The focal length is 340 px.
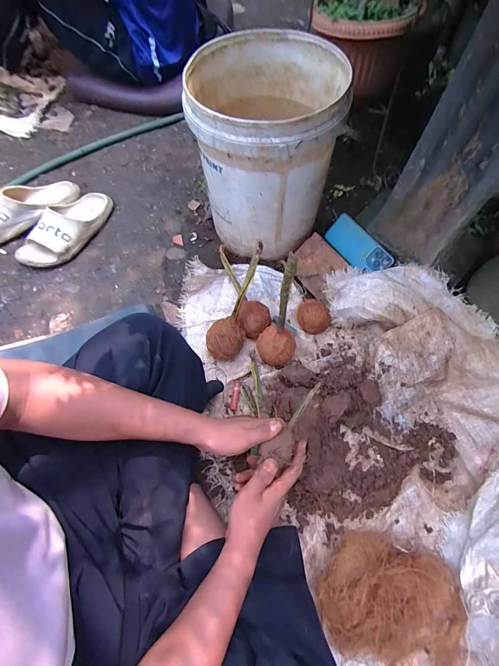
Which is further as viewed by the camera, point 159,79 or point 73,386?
point 159,79

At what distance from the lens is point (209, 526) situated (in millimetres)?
526

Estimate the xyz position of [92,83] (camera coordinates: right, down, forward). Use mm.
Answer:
(-547, -870, 1172)

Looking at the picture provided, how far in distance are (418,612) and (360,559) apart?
11.3 cm

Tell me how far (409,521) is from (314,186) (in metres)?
0.66

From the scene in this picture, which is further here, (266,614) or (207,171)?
(207,171)

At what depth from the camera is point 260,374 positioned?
70.8 cm

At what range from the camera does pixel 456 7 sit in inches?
44.97

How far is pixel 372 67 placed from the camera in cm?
77.1

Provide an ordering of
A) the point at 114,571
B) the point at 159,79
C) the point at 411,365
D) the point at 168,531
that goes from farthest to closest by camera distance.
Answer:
the point at 159,79 > the point at 411,365 > the point at 168,531 > the point at 114,571

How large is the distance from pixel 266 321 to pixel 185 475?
343mm

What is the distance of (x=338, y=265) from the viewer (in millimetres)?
786

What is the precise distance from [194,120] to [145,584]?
2.379 feet

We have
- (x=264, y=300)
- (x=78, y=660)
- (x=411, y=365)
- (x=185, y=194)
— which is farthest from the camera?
(x=185, y=194)

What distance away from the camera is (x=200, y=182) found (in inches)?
39.38

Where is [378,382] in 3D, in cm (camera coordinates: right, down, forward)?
(26.9, 10.3, 70.1)

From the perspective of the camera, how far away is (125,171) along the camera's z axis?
3.388ft

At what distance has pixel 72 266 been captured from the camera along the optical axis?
33.76 inches

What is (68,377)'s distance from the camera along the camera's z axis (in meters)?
0.41

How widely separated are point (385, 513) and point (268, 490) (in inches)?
11.28

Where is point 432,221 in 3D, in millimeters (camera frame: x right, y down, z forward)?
(354, -215, 649)

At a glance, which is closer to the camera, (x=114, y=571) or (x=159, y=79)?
(x=114, y=571)

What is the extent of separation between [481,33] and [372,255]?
0.39 m
